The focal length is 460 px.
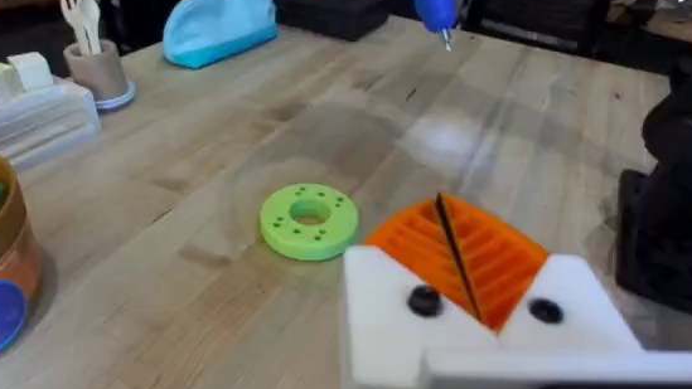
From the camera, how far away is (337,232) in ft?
1.297

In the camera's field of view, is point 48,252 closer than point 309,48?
Yes

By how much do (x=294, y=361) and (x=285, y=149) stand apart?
0.271 meters

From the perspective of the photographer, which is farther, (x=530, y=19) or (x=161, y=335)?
(x=530, y=19)

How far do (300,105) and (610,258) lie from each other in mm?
397

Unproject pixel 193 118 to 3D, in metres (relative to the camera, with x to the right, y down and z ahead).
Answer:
(-0.189, -0.094, 0.559)

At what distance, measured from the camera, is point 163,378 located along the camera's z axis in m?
0.293

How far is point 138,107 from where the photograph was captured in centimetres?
56.9

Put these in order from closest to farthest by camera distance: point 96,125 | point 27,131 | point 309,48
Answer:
point 27,131
point 96,125
point 309,48

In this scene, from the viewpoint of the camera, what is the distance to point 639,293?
1.309 ft

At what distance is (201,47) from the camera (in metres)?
0.665

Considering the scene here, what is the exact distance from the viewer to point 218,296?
0.351 m

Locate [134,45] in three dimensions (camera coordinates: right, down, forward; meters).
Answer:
(-1.179, -0.828, 2.491)

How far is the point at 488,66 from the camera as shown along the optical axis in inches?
30.92

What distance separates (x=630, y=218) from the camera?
1.504ft

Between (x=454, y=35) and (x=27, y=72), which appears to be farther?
(x=454, y=35)

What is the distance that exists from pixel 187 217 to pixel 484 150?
1.161 feet

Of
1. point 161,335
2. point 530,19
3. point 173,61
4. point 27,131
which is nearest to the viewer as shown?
point 161,335

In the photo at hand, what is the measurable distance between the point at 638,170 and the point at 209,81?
560 mm

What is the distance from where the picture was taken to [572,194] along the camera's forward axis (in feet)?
1.664

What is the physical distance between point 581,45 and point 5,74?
1559mm

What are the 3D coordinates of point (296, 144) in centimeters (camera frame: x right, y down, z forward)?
(-5.8, -5.9, 53.7)

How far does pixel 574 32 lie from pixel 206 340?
1595 millimetres
